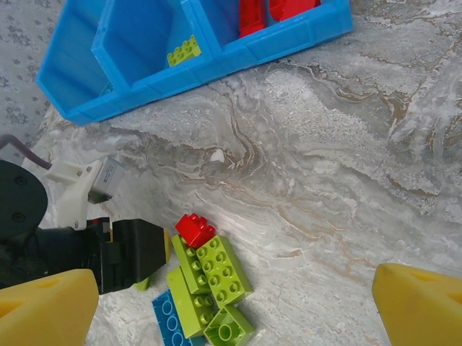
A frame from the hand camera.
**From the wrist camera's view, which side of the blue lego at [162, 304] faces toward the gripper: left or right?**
right

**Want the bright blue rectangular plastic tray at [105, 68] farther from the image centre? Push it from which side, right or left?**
right

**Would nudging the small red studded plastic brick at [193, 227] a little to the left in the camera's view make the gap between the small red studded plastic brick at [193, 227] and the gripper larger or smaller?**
larger

